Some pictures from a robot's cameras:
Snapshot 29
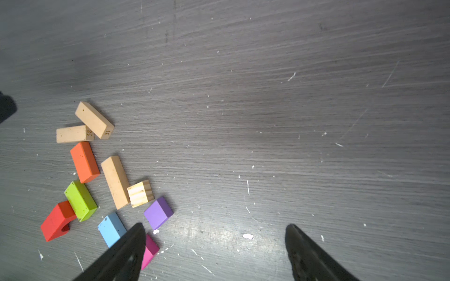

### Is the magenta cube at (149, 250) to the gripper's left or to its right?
left

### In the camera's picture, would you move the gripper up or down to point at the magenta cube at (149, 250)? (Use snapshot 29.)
down

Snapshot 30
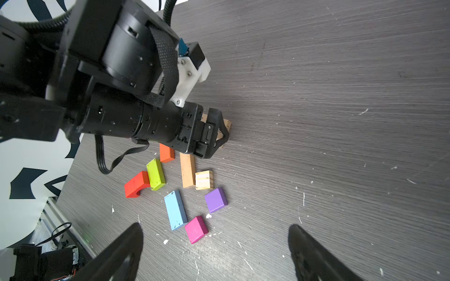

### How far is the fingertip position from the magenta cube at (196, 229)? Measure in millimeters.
192

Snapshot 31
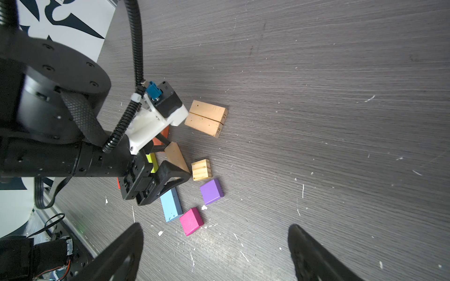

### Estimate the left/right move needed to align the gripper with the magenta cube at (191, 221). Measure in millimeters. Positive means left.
37

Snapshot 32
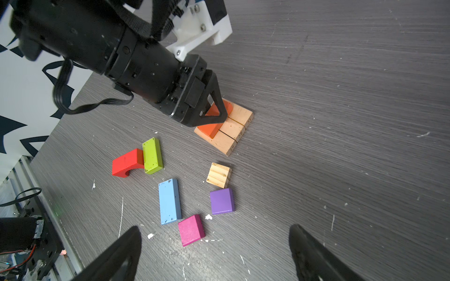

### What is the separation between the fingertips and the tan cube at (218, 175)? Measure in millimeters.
137

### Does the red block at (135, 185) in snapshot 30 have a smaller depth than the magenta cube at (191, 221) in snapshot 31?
no

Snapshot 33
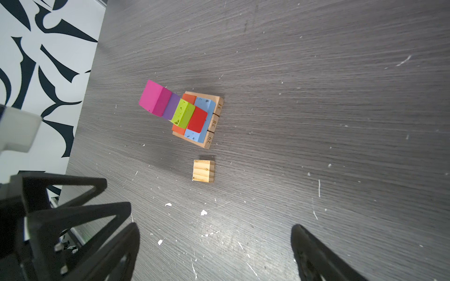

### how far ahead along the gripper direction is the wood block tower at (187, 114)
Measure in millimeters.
125

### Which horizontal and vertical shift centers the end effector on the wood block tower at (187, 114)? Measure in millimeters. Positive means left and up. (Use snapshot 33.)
32, 28

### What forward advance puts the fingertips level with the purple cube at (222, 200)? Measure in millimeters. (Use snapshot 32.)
96

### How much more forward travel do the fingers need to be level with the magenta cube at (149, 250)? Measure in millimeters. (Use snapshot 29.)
72

